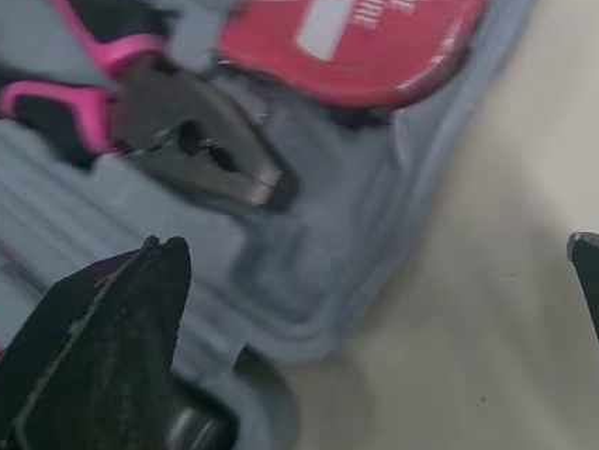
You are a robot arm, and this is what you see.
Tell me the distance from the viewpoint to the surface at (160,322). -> 8.9cm from the camera.
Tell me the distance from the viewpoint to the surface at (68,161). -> 16.7cm from the camera.
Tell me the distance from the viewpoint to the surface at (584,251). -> 9.4cm from the camera.
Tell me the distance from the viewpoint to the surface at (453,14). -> 11.4cm from the camera.
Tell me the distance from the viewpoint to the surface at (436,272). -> 13.4cm from the camera.
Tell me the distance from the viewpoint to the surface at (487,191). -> 13.0cm from the camera.
